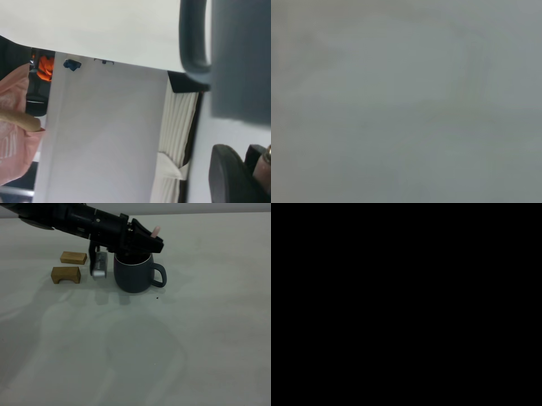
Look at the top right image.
Can you tell how much farther the camera is from the point at (356, 17) than from the point at (450, 152)? Give it in inches. Format: JSON

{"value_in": 3.9}

Estimate the camera's range to the point at (407, 22). Give it in inches. Format: JSON

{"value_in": 24.3}

I need the depth offset of the point at (329, 1) relative to the point at (429, 129), please. Give it in inches. Format: JSON

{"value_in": 3.9}

Can you tell if the point at (280, 162) is closer to the camera than the point at (355, 40)? Format: JSON

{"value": true}

How far would I have to move to get from the point at (356, 17) to the point at (280, 162) in a straight line? Give it in inches. Format: JSON

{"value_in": 7.4}

distance from the point at (355, 40) to the point at (450, 152)? Give it in inches. Format: JSON

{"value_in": 6.6}

